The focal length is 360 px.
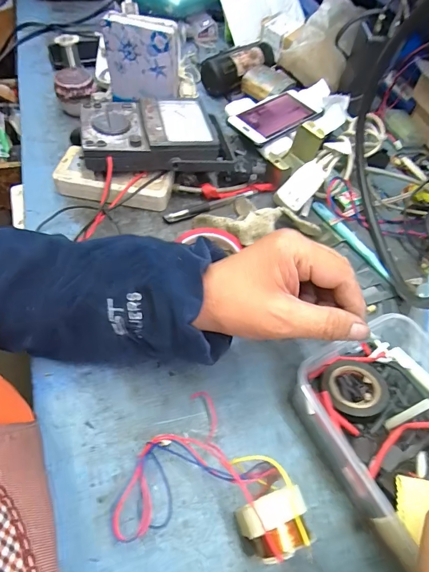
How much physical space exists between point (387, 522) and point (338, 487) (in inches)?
1.90

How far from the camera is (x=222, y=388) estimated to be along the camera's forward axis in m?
0.354

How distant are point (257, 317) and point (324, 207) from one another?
301 mm

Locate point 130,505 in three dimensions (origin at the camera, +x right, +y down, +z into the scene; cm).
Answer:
(-6.8, 17.8, 29.2)

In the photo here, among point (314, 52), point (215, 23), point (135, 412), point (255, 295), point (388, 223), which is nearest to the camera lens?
point (255, 295)

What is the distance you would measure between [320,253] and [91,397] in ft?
0.810

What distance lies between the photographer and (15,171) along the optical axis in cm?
65.6

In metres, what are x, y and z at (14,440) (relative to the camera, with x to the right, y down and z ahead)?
(-0.136, 0.105, 0.245)

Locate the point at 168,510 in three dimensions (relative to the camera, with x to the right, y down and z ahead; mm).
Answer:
(-38, 184, 295)

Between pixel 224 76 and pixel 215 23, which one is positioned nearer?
pixel 224 76

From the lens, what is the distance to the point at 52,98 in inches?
24.37

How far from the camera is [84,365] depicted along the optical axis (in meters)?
0.357

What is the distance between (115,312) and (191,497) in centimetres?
16.9

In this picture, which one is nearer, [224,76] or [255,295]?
[255,295]

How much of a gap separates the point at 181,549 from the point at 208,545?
21 mm

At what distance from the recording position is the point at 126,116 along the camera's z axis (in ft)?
1.567

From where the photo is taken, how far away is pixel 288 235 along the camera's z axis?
0.824 ft

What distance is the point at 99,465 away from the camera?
31.0cm

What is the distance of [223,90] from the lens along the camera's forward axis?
0.647m

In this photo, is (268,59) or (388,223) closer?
(388,223)

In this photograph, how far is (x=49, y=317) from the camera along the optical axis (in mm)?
297

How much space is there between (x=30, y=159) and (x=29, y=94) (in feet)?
0.659

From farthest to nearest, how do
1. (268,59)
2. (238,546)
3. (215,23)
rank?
(215,23), (268,59), (238,546)
